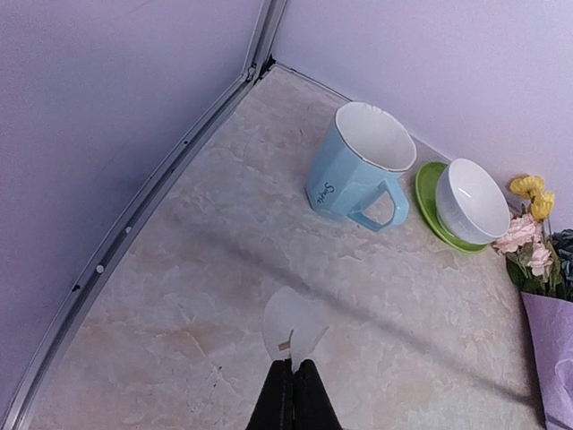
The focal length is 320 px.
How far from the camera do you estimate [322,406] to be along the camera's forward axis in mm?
66

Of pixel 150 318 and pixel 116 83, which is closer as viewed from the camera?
pixel 116 83

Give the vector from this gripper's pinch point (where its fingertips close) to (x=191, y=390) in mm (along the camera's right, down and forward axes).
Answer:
(-79, 90, 126)

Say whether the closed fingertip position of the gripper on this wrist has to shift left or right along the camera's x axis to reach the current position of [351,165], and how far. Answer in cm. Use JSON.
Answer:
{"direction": "right", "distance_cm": 5.1}

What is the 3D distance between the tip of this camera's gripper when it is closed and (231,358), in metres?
0.17

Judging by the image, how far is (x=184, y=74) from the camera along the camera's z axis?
0.978ft

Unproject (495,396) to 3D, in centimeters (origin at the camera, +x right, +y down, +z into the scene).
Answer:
(26.1, 22.6, 29.1)

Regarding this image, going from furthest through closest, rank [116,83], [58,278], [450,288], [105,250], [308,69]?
[308,69] > [450,288] > [105,250] > [58,278] > [116,83]

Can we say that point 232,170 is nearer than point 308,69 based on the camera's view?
Yes

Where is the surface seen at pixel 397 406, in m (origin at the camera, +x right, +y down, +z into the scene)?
(0.108, 0.187, 0.259)

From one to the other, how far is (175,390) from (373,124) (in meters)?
0.29

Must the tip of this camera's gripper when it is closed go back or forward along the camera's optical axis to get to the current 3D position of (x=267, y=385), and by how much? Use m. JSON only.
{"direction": "back", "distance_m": 0.018}

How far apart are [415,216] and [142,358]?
349 mm

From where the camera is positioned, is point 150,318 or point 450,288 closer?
point 150,318

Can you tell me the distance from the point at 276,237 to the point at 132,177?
0.535 ft

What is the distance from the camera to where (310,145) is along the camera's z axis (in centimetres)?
39.1

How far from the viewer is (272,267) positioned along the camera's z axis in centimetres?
29.7

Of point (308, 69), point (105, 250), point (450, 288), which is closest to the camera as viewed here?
point (105, 250)

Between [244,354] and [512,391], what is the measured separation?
35.9 cm

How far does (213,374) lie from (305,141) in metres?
0.29

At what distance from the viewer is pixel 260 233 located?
1.018 feet

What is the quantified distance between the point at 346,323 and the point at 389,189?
133 millimetres

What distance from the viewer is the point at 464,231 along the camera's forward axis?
336mm

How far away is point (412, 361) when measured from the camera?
0.29 metres

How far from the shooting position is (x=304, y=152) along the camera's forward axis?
1.255ft

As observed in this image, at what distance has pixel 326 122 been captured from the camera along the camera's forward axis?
42.3 cm

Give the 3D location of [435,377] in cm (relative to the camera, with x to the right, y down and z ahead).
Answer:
(16.0, 17.4, 28.5)
